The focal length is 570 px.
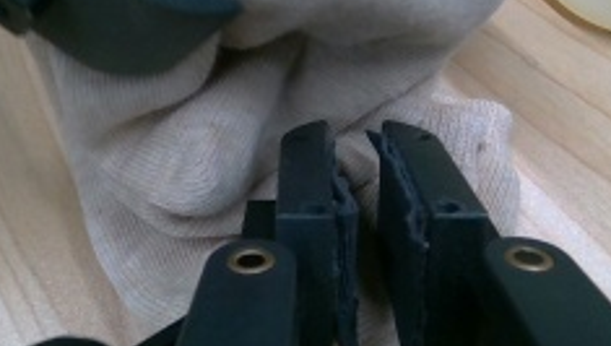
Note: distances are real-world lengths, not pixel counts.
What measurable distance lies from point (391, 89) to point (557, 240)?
5.4 centimetres

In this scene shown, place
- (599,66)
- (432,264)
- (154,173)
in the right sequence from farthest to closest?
(599,66), (154,173), (432,264)

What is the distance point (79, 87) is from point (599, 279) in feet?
0.337

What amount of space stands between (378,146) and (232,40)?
28 millimetres

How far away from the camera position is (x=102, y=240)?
107mm

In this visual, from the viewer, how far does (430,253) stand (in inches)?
2.51

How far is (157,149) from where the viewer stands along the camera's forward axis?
8.8 centimetres

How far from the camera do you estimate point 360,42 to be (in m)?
0.088

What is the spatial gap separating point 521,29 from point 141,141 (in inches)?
4.01

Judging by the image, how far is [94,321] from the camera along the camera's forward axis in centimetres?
10.4

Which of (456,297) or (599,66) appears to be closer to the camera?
(456,297)

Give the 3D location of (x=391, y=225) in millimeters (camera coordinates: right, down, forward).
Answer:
(12, 7, 77)

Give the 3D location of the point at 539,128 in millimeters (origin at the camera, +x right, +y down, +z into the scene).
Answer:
(54, -10, 129)

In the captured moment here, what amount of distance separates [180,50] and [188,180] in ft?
0.083

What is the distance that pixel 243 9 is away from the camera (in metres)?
0.070

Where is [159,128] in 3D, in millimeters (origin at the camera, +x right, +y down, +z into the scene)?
(-23, -7, 87)

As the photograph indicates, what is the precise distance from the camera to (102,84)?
0.258 ft

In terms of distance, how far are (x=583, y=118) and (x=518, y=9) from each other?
3.4cm

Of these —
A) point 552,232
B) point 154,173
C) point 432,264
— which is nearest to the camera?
point 432,264

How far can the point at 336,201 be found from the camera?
0.075 meters

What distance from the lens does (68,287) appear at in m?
0.107

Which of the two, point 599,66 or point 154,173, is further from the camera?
point 599,66

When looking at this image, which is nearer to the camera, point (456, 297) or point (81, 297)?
point (456, 297)
